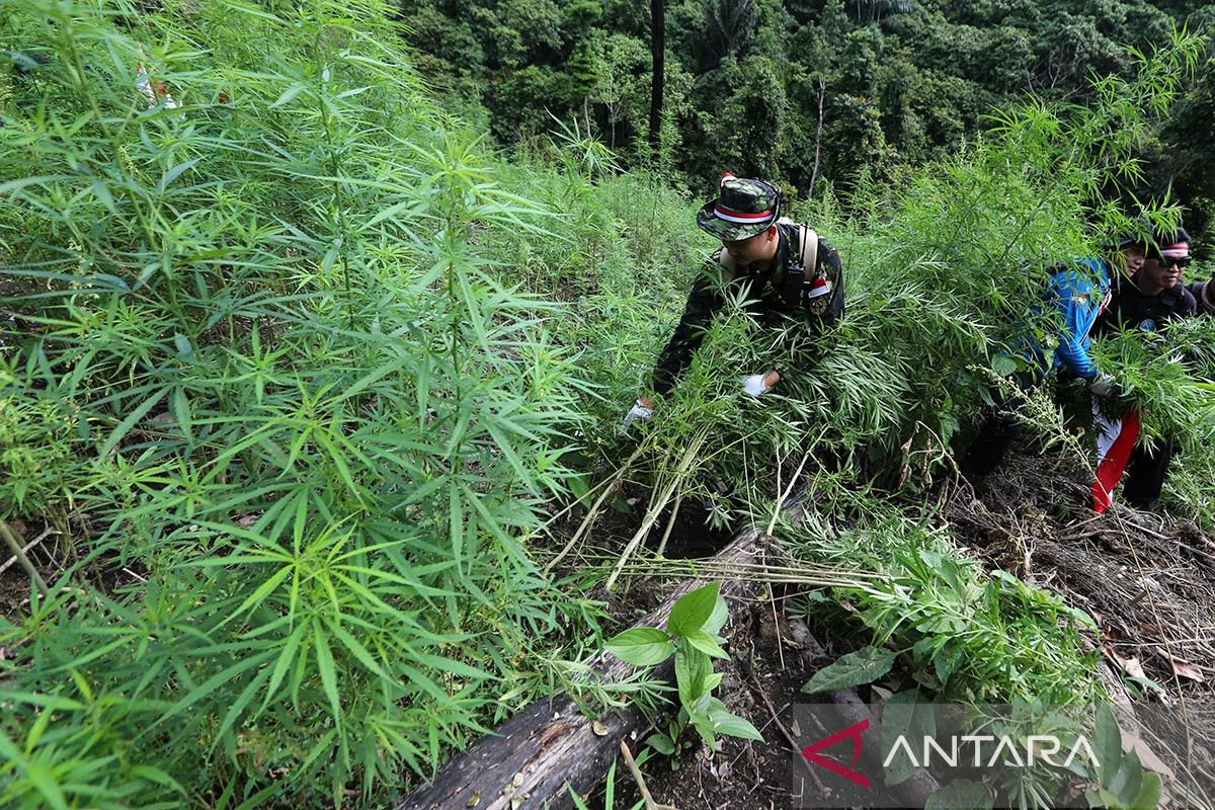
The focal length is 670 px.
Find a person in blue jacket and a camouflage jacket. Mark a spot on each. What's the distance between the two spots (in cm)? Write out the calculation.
Person in blue jacket: pixel (1052, 350), depth ≈ 267.0 cm
Camouflage jacket: pixel (761, 300), depth ≈ 265.2 cm
Offset in the image plane ≈ 117.8 cm
Depth offset = 267.0 − 265.2 = 1.8 cm
Distance = √(offset in the image plane² + depth offset²) = √(117.8² + 1.8²) = 117.8 cm
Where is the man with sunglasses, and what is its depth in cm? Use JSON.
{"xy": [1146, 315], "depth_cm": 315.3}
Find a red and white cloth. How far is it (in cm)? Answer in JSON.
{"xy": [1112, 452], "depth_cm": 294.7}
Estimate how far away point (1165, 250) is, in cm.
298.2
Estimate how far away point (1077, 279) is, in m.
2.580
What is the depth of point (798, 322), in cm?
257.7
